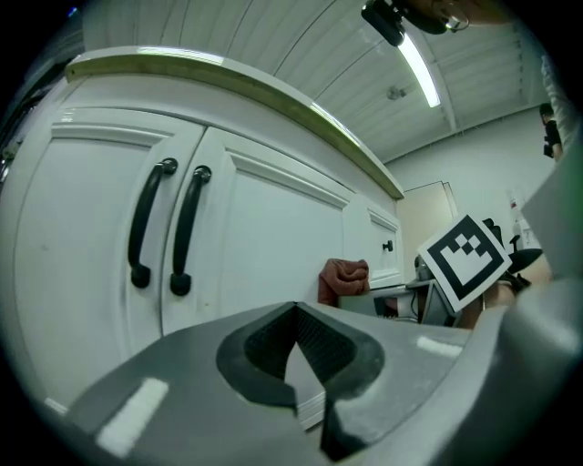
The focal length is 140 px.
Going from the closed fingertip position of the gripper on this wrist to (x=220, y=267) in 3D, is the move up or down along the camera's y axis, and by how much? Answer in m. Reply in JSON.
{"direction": "up", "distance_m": 0.021}

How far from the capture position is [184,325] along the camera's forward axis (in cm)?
9.0

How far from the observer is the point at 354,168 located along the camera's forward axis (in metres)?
0.306

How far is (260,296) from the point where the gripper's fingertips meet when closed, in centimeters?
5.4

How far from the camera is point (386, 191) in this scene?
42.1 cm

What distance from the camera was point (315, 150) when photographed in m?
0.229

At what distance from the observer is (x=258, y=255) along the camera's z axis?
0.147 metres

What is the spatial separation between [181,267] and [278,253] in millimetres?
101

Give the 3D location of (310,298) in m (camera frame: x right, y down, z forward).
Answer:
(0.025, 0.088, 0.176)

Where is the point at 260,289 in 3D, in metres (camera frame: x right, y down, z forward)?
(-0.034, 0.062, 0.142)

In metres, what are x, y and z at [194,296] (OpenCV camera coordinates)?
(-0.087, 0.056, 0.102)

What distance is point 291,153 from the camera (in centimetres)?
19.4

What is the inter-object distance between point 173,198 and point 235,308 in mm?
124

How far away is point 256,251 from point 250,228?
2.6 centimetres

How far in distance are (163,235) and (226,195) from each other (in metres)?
0.073

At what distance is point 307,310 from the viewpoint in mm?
92

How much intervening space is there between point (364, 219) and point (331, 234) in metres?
0.119

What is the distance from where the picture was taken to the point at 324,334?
2.78 inches

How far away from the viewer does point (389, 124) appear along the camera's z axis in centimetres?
168.6

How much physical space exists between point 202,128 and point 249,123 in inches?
2.61

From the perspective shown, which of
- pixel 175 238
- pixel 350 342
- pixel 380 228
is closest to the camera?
pixel 350 342

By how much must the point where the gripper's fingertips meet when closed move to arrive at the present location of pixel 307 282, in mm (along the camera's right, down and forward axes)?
(13, 12, 67)

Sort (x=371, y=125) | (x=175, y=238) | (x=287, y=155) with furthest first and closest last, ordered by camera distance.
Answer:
(x=371, y=125)
(x=287, y=155)
(x=175, y=238)

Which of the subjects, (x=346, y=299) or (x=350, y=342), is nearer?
(x=350, y=342)

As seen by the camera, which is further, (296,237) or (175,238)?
(296,237)

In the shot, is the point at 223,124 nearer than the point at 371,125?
Yes

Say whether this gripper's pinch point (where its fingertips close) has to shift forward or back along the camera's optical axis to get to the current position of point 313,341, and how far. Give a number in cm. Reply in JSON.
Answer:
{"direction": "back", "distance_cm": 3.1}
